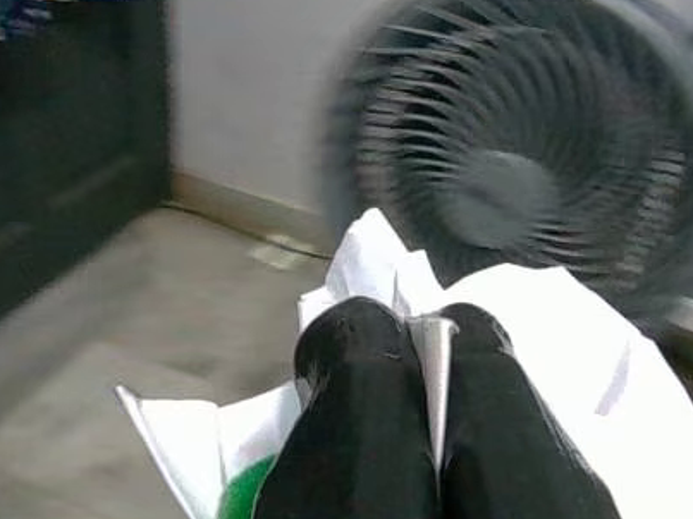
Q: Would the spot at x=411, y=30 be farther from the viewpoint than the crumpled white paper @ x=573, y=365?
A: yes
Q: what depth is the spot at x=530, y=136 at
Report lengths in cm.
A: About 41.3 cm from the camera.
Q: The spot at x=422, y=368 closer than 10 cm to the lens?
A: yes
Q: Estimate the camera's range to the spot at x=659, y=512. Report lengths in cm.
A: About 10.3 cm from the camera.
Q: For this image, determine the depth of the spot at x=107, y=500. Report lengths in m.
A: 0.942 m or so.
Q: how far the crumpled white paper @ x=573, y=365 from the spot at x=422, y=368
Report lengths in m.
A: Best guess: 0.048 m.
